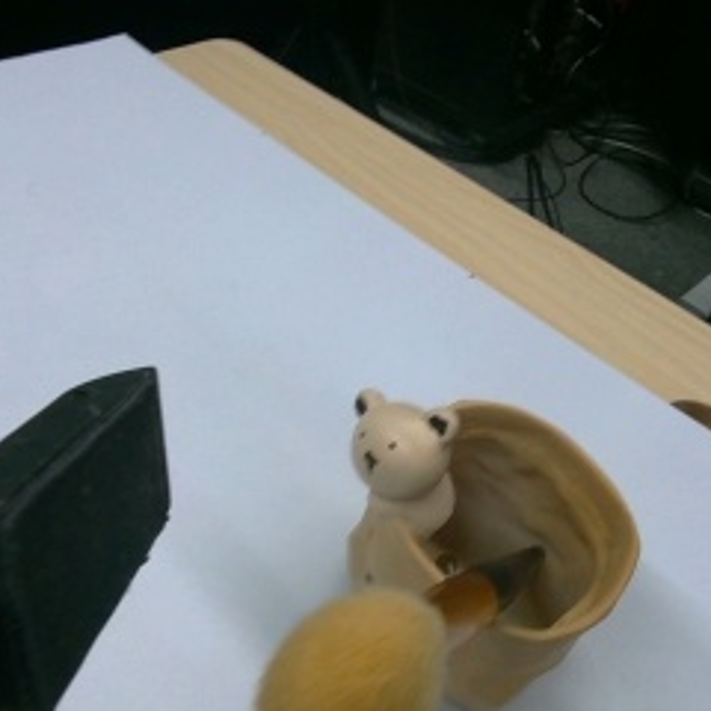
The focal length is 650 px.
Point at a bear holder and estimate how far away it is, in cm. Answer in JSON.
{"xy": [487, 484], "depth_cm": 23.0}
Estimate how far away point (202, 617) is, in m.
0.230
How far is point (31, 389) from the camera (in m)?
0.292
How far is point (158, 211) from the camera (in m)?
0.388
